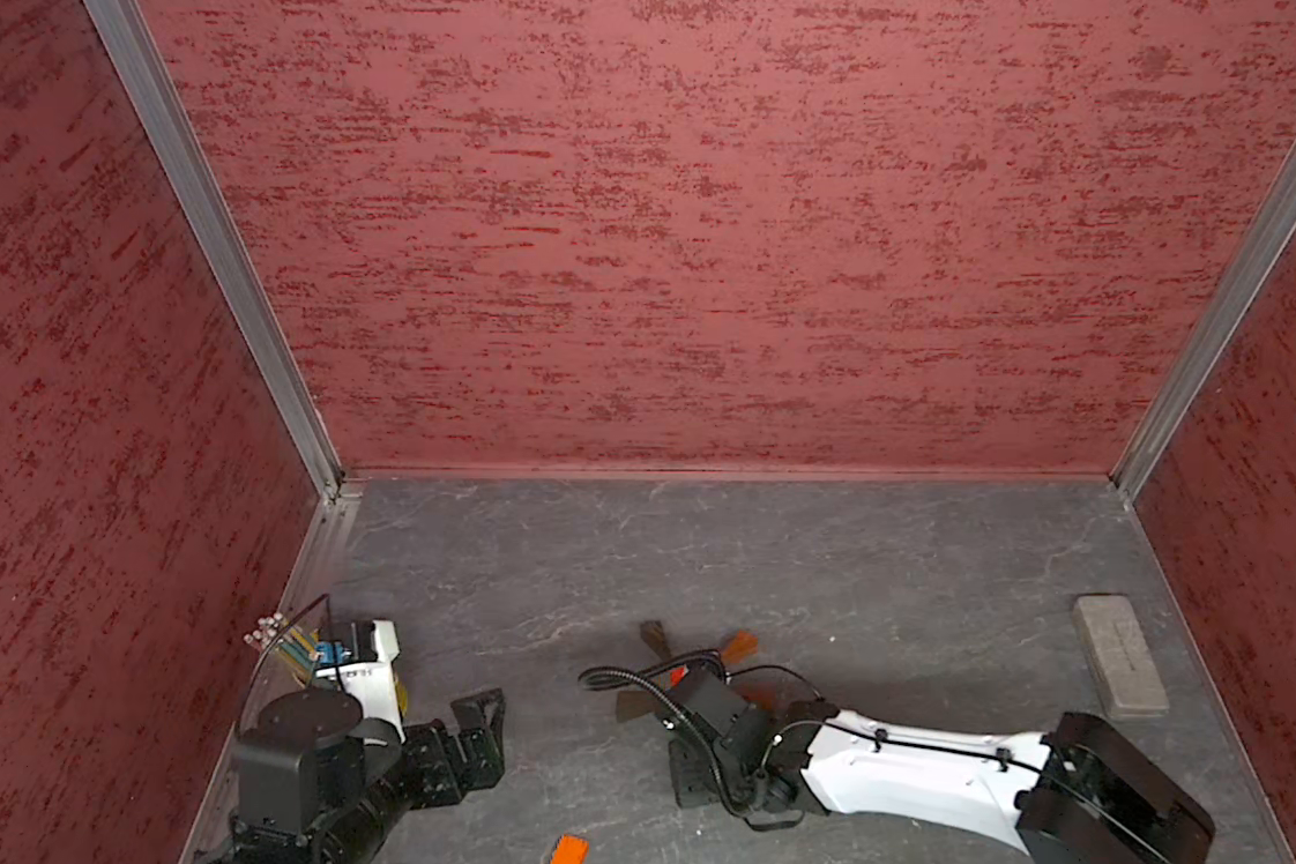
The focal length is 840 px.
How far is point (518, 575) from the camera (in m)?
1.123
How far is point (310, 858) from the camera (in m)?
0.473
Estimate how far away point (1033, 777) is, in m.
0.503
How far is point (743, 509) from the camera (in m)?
1.197
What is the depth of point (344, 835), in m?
0.512
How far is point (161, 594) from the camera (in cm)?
88.0
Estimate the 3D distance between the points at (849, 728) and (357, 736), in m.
0.342
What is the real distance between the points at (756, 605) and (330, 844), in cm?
67.0
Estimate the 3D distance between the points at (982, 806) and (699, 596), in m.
0.619
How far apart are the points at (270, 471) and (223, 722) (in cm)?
33.5
